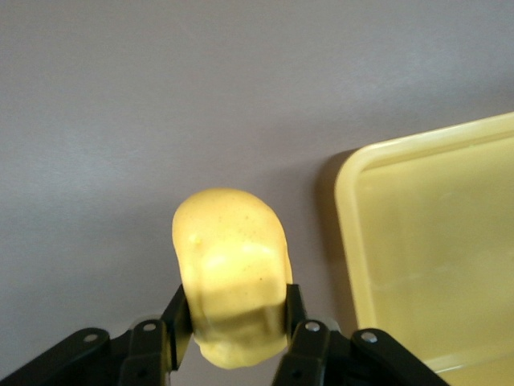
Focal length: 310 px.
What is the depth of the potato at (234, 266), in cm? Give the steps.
Real span: about 8.3 cm
Opposite edges: (218, 189), (256, 364)
Span in the image = sqrt((256 - 218)^2 + (364 - 189)^2) = 179 px
Distance from the camera = focal length * real span / span in the image = 310 * 8.3 / 179 = 14.4 cm
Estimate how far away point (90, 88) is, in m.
0.254
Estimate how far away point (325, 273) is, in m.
0.285
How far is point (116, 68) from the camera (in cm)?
25.2
